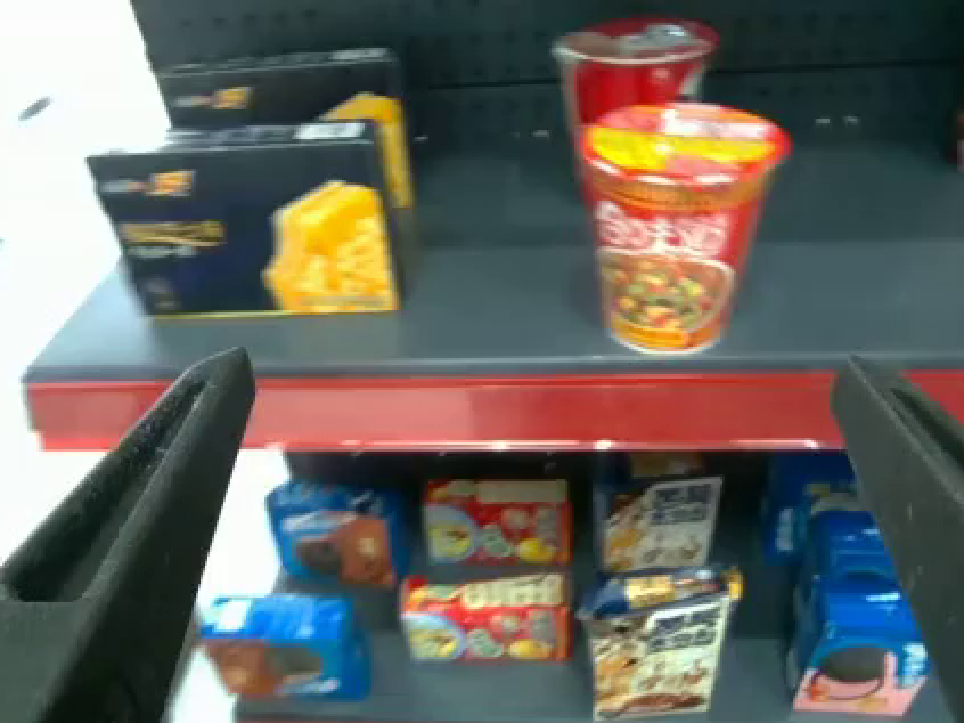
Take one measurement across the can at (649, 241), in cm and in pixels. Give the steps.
Real span ≈ 12.4 cm
Edge pixels: (615, 336), (699, 105)
Apparent span = √((699 − 615)² + (336 − 105)²) = 246 px
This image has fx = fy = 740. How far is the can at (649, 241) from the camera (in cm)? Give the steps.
Distance from the camera = focal length × real span ÷ apparent span = 740 × 12.4 ÷ 246 = 37.3 cm
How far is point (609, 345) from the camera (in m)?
0.415
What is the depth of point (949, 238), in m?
0.491
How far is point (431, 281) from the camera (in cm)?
47.3
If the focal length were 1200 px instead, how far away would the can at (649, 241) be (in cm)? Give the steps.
Distance from the camera = focal length × real span ÷ apparent span = 1200 × 12.4 ÷ 246 = 60.5 cm
